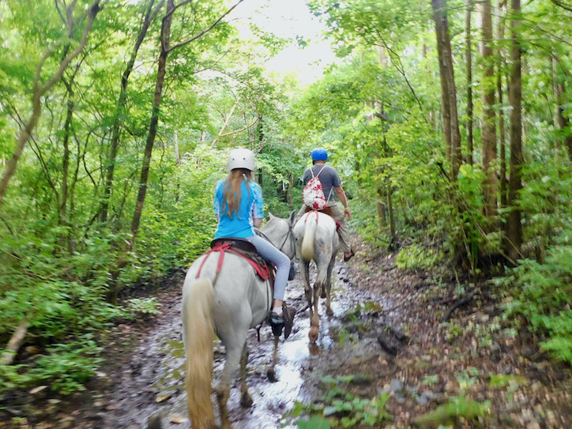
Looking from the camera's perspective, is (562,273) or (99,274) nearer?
(562,273)

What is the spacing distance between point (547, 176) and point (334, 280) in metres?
6.39

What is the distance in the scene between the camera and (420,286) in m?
8.49

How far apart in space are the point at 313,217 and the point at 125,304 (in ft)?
12.8

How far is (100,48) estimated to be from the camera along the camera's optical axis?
7.82 metres

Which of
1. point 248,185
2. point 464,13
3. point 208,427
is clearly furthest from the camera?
point 464,13

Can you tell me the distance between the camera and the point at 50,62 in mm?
6975

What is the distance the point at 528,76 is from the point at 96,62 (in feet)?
22.4

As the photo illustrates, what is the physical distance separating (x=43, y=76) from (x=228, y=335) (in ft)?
17.5

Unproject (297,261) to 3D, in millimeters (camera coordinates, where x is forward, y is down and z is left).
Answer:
(8116, 806, -186)

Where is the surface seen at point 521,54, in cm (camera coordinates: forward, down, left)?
(630, -213, -311)

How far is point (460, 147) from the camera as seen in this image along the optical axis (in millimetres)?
7559

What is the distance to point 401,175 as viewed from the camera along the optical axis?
842 cm

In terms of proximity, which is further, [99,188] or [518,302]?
[99,188]

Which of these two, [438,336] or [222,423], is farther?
[438,336]

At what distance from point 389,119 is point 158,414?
8.16m

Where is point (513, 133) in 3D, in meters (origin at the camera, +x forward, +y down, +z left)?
(6.35, -1.08, -3.01)

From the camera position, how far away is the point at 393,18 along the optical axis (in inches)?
352

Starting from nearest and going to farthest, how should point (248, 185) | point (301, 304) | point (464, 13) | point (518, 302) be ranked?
point (248, 185) < point (518, 302) < point (301, 304) < point (464, 13)

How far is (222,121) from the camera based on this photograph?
24168 millimetres

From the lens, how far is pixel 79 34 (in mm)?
5520

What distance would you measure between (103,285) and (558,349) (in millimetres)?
5908

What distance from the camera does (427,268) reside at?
357 inches
